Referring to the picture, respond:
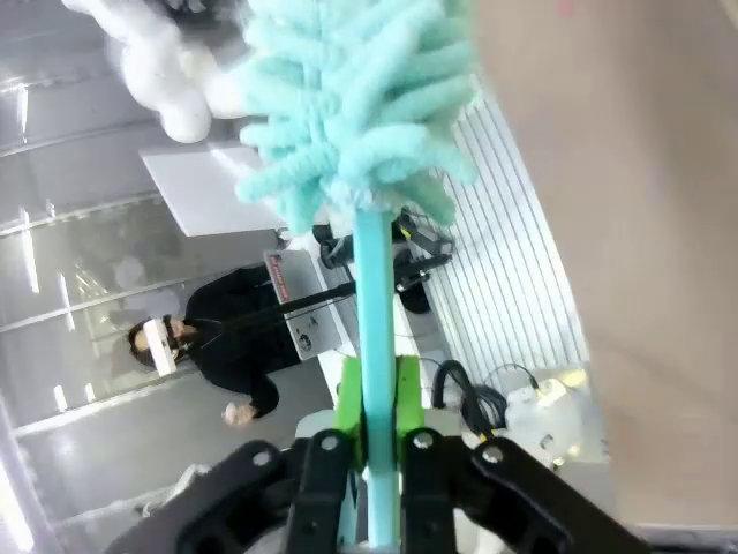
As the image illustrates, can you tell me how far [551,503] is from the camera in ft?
0.26

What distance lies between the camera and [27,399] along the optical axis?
75.46 inches

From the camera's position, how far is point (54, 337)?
209.4 centimetres

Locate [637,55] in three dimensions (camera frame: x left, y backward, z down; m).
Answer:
(-0.359, -0.411, -0.309)

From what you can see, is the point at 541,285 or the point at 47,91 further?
the point at 47,91

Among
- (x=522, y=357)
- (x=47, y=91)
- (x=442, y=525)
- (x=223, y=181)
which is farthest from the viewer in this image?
(x=47, y=91)

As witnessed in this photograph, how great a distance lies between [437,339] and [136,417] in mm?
2007

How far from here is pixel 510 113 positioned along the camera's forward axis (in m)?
0.62

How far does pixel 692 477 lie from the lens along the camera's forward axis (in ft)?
1.51

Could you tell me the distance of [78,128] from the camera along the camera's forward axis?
7.727 feet

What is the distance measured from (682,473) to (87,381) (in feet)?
9.28

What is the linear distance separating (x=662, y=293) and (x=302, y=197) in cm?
56.9

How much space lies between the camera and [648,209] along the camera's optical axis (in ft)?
1.55

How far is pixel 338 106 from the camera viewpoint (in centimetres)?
9.8

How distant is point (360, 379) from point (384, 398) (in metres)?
0.01

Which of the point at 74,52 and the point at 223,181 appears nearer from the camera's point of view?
the point at 223,181

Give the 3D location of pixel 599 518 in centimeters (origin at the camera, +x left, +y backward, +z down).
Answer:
(-5.0, -7.1, 5.1)
